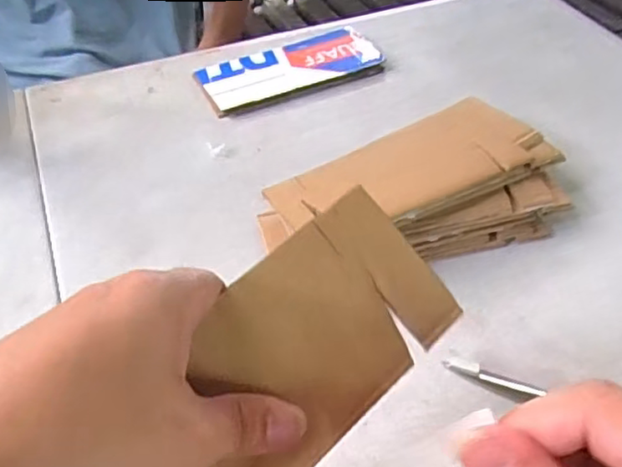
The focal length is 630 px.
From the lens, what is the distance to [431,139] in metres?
0.48

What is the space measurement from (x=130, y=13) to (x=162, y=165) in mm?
366

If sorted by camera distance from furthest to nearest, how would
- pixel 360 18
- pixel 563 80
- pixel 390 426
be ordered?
pixel 360 18 → pixel 563 80 → pixel 390 426

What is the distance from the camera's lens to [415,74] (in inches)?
25.22

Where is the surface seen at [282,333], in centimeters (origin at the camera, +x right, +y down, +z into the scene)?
(-1.1, 3.9, 24.6)

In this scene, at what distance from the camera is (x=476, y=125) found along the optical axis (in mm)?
496

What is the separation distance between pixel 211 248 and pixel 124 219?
0.08 meters

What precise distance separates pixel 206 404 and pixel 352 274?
3.48 inches

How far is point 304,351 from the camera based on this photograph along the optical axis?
0.25m

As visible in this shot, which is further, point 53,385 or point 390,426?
point 390,426

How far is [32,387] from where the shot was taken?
0.16 m

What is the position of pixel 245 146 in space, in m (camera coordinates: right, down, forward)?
(-0.058, -0.077, 0.554)

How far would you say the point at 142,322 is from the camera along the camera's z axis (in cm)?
19.2

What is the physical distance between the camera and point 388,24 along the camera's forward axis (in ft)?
2.33

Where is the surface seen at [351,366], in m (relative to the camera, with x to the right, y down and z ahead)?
(0.016, 0.054, 0.252)

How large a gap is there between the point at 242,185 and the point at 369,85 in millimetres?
191

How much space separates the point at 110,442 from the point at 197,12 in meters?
0.78

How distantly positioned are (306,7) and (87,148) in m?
2.28

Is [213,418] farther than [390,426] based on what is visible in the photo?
No

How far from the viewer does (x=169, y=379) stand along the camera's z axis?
190mm

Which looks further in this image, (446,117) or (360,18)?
(360,18)

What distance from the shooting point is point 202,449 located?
19.1 centimetres

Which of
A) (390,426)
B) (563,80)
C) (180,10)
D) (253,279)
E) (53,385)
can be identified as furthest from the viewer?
(180,10)
